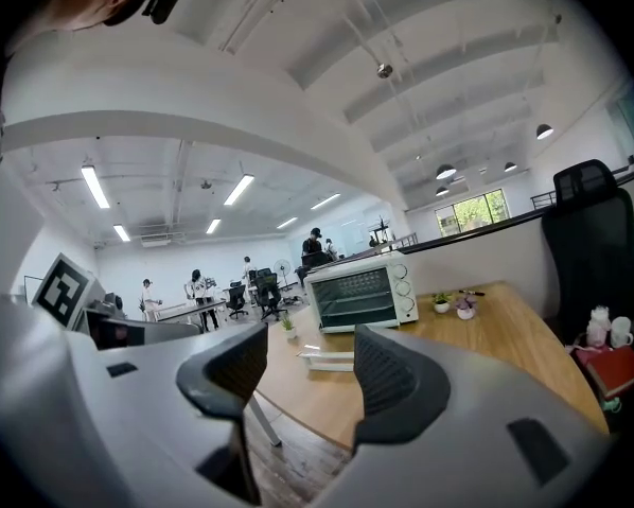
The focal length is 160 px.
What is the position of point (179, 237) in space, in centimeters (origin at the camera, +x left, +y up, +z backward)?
(438.2, 50.7, -409.0)

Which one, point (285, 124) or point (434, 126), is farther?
point (434, 126)

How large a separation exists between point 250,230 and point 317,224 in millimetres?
2429

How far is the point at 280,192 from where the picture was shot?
4514 millimetres

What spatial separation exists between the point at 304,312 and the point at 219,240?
525.7cm

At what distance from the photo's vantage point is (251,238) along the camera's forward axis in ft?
17.875

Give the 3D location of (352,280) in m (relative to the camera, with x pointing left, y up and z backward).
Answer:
(-0.193, -0.144, -0.851)

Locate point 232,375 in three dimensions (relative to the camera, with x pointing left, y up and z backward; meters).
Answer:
(0.043, -0.064, -0.066)

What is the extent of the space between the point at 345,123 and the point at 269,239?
14.005 feet

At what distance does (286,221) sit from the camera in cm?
558.2

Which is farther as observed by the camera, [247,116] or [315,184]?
[315,184]

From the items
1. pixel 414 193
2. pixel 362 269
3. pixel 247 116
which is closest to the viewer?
pixel 362 269

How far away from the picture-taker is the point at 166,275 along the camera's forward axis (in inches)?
143.72

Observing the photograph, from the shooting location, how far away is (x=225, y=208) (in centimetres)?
432.5

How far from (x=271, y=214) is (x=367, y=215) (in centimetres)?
330.0

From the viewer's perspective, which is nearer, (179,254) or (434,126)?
(434,126)

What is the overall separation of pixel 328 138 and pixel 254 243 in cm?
443.5

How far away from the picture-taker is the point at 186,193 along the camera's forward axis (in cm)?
300.3

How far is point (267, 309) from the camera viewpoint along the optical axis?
3803 millimetres

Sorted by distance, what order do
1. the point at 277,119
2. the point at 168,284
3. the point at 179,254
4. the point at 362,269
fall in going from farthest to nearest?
the point at 179,254 → the point at 168,284 → the point at 277,119 → the point at 362,269

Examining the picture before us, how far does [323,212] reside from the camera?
222.08 inches

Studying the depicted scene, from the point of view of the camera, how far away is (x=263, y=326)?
3.86 inches

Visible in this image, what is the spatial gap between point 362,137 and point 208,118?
136.32 inches
